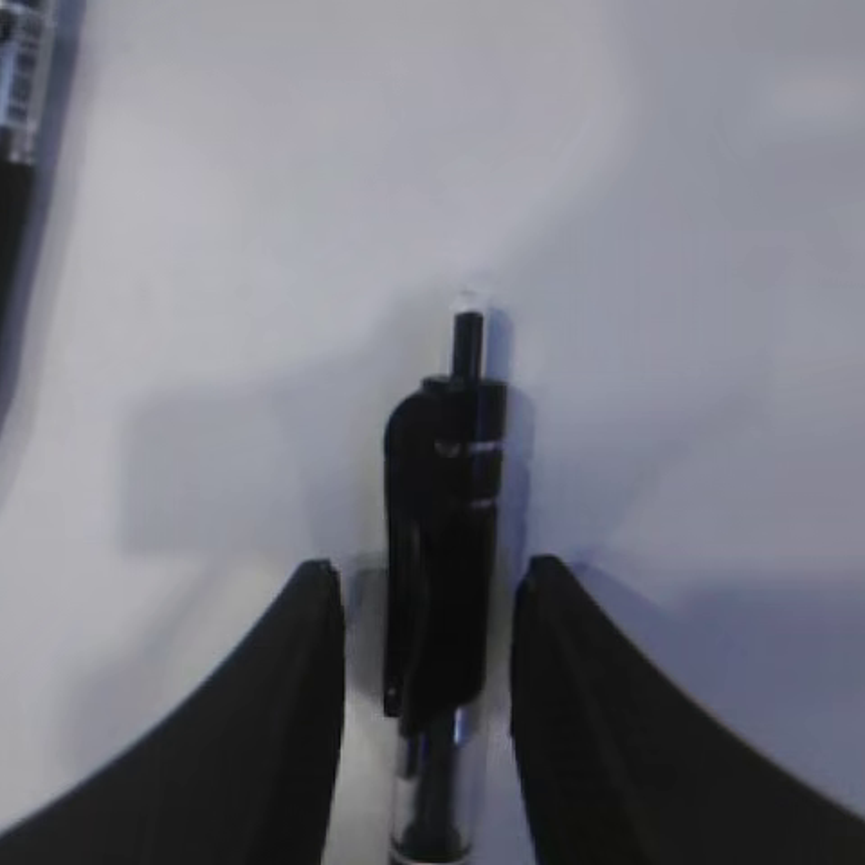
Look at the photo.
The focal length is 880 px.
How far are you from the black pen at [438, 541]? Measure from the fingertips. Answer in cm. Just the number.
0.8
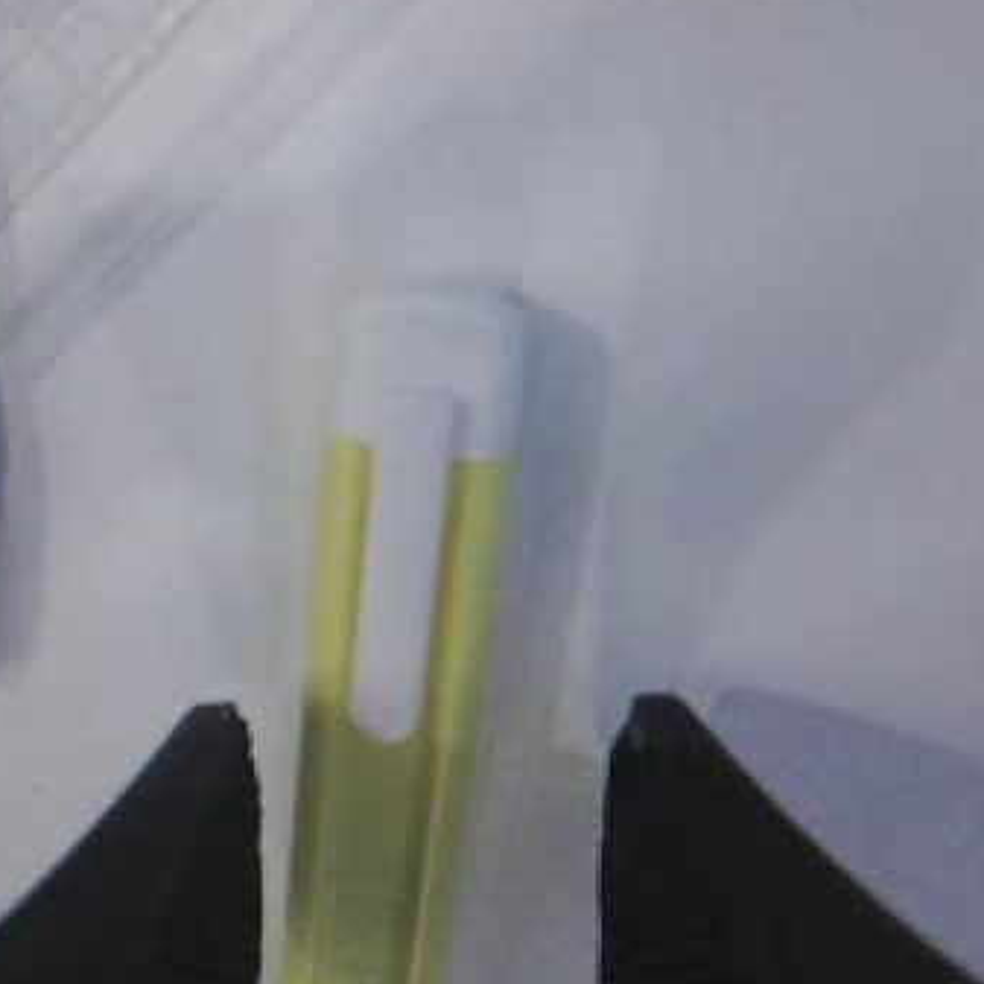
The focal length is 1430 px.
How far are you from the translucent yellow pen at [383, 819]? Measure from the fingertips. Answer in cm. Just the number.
0.8
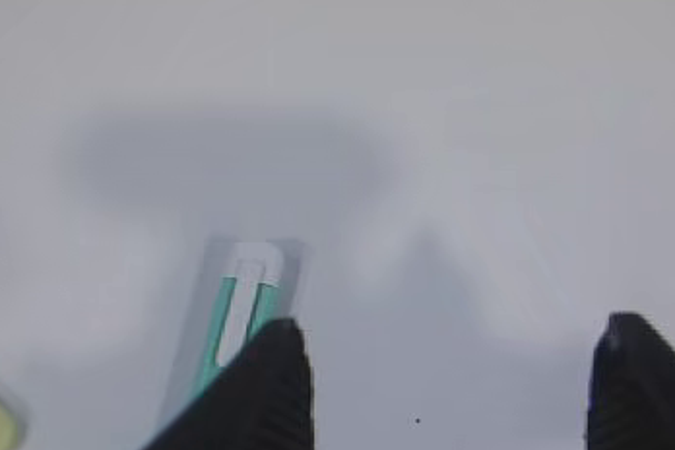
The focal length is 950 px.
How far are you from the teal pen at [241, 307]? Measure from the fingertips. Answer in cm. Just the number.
15.7
